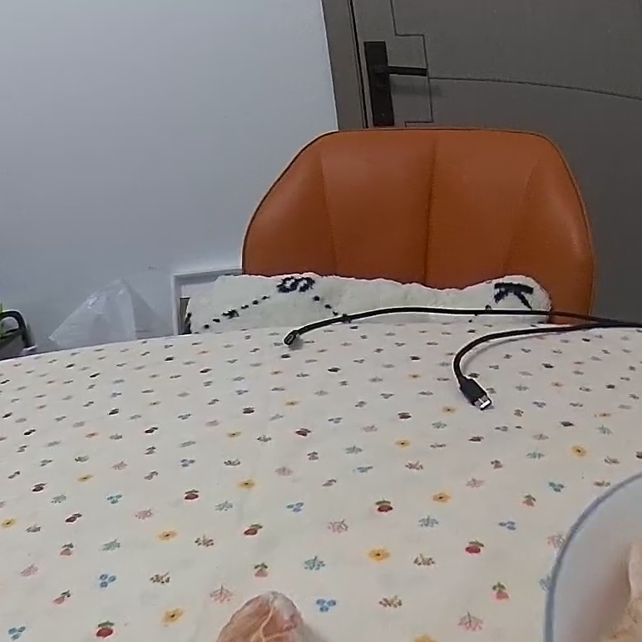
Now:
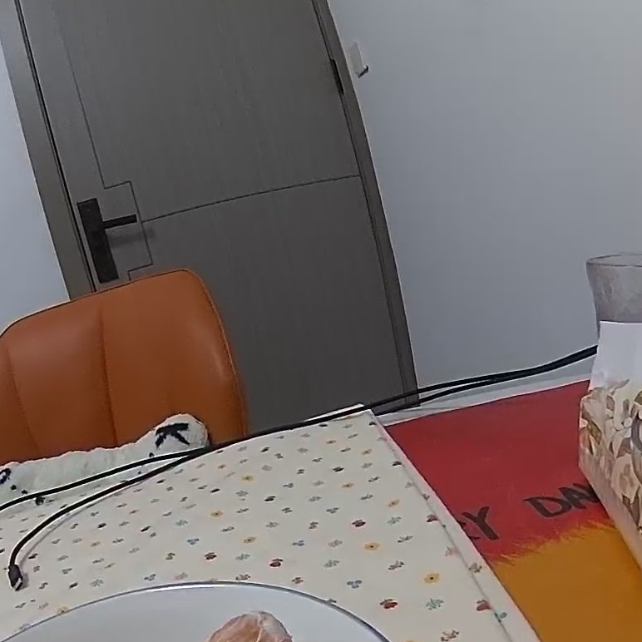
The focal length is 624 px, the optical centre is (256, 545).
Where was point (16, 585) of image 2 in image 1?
[477, 401]
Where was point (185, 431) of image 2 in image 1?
[529, 294]
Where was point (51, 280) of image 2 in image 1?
[322, 110]
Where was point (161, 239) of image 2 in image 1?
[446, 100]
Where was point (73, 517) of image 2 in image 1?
[498, 346]
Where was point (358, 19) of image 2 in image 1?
out of view
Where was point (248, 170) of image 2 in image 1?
[545, 60]
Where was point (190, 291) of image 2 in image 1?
[548, 158]
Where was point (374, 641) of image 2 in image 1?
out of view
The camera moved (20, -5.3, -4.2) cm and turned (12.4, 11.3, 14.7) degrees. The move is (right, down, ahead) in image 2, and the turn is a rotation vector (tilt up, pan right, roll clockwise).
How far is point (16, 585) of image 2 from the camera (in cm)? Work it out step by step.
In image 1: (477, 401)
Lens distortion: too large to triangulate
Depth by eye ≈ 39.2 cm
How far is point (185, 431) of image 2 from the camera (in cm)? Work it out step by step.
In image 1: (529, 294)
Lens distortion: too large to triangulate
Depth by eye ≈ 75.1 cm
